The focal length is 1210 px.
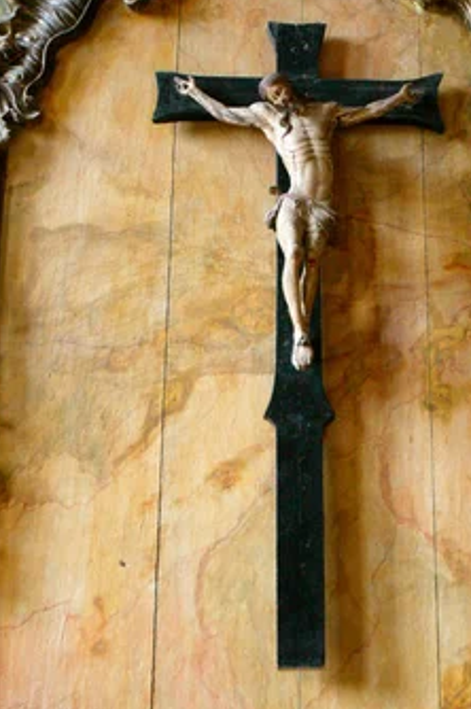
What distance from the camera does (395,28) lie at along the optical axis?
3265 millimetres

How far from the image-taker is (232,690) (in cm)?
272

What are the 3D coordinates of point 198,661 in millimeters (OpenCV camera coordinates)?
(-85, 700, 2742)

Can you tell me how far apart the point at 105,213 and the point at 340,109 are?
648 millimetres

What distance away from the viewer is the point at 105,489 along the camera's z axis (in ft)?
9.43

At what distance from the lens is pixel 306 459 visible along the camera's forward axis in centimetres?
280

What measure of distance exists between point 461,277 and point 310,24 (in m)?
0.78

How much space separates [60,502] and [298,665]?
68 centimetres

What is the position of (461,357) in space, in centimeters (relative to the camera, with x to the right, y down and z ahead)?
(56, 1, 298)

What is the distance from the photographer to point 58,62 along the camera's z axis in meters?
3.23

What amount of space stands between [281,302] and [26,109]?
0.83 meters

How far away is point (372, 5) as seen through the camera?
3.29 meters

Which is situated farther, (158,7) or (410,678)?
(158,7)

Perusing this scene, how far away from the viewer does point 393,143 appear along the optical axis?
3159mm

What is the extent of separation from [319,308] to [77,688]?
106 centimetres

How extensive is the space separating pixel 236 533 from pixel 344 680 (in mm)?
421

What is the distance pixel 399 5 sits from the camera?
10.8 ft

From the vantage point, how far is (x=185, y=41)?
128 inches

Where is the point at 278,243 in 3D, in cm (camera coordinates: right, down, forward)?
(11, -27, 299)
